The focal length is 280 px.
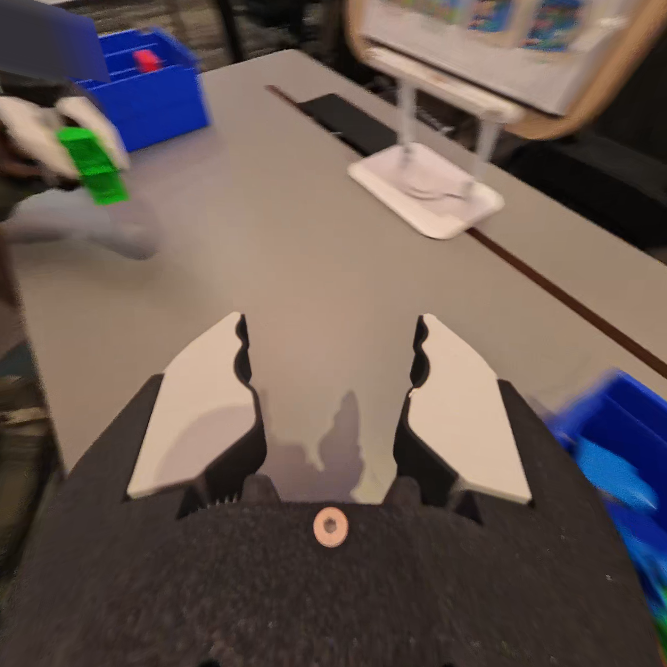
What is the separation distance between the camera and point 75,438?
29.1cm

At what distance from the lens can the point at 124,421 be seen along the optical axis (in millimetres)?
72

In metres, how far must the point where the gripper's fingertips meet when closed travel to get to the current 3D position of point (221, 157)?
0.544

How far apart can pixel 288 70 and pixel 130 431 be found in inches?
36.89

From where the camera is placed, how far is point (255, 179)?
49.8 cm

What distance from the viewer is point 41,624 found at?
0.135ft

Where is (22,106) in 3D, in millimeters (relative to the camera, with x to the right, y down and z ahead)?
(-298, -218, 268)

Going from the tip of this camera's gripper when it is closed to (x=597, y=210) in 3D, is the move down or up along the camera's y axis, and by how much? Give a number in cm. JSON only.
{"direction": "up", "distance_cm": 38.8}

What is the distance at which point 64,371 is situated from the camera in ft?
1.072

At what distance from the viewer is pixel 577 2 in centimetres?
23.7

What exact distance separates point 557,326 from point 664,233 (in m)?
0.861

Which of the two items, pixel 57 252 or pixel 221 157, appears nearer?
pixel 57 252

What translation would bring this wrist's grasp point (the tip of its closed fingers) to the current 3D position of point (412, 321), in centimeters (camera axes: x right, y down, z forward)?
(10.2, -0.6, 21.5)

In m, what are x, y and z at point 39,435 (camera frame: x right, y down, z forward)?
(-0.384, 0.134, 0.366)

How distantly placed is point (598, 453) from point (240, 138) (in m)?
0.714

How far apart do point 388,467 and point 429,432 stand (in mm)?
236

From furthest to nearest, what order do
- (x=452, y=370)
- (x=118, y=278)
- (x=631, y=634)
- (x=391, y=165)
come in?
(x=391, y=165)
(x=118, y=278)
(x=452, y=370)
(x=631, y=634)

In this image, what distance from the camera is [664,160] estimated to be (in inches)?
30.20

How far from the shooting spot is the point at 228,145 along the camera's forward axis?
0.547 m

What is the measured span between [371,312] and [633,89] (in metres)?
1.037

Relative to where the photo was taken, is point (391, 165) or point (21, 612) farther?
point (391, 165)

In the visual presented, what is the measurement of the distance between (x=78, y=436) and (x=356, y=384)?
0.980ft

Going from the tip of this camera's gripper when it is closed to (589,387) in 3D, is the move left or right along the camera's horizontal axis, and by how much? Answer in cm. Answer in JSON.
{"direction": "right", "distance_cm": 29.0}

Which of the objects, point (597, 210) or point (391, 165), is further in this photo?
point (597, 210)

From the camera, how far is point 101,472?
61mm

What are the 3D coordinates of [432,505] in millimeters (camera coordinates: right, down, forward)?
(25, 43, 70)

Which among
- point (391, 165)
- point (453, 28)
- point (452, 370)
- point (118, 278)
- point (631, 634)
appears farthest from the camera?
point (391, 165)
